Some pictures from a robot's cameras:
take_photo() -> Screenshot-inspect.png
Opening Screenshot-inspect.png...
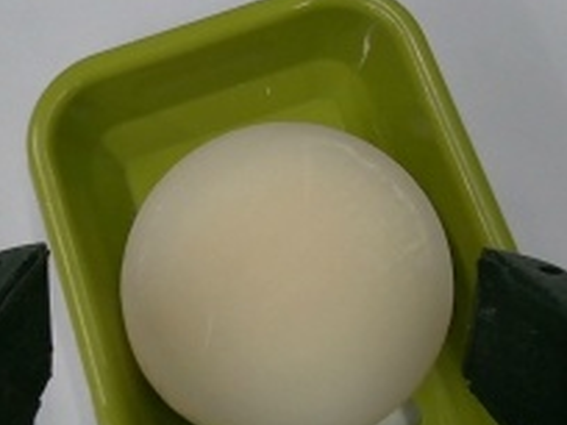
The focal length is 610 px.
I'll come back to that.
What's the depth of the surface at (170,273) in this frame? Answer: Roughly 11.8cm.
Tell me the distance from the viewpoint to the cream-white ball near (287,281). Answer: Roughly 11.6cm.
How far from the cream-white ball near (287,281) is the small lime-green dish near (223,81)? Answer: Roughly 5.8cm.
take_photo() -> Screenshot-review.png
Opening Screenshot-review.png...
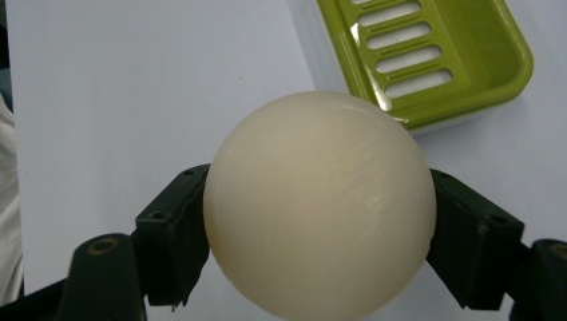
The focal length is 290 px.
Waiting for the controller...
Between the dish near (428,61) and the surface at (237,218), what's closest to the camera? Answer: The surface at (237,218).
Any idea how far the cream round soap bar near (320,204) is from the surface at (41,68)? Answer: Roughly 24.3cm.
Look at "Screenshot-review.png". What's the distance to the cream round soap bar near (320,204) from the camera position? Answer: Roughly 7.0cm.
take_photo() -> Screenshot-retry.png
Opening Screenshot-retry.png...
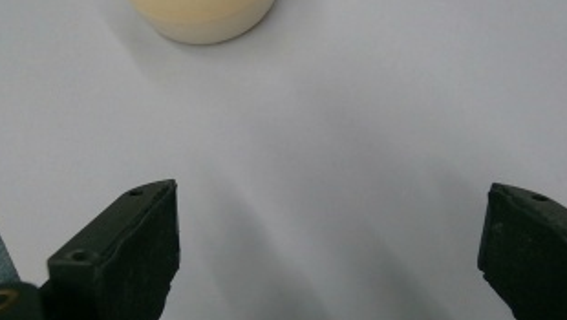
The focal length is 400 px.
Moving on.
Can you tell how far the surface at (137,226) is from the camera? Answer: Roughly 7.4cm.
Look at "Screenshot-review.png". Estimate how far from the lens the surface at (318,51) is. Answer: Roughly 19.5cm.
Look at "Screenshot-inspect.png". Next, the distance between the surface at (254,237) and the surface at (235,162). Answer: Roughly 1.7cm.
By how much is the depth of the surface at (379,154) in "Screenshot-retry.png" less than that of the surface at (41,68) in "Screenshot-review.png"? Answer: 6.7cm.
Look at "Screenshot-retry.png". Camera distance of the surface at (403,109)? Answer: Roughly 14.9cm.
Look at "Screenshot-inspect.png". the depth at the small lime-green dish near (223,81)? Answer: Roughly 14.9cm.
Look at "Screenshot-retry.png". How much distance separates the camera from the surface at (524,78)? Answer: Roughly 15.2cm.
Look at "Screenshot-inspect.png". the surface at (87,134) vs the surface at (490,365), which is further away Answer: The surface at (87,134).
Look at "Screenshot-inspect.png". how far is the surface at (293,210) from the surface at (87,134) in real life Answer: Roughly 5.6cm.
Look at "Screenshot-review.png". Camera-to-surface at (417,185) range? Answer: Roughly 7.6cm.
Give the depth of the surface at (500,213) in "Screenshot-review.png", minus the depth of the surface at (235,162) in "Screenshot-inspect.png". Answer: -5.6cm.
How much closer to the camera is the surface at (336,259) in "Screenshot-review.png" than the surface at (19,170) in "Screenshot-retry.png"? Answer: 7.9cm.
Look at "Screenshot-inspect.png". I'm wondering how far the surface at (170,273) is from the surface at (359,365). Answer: Roughly 4.0cm.
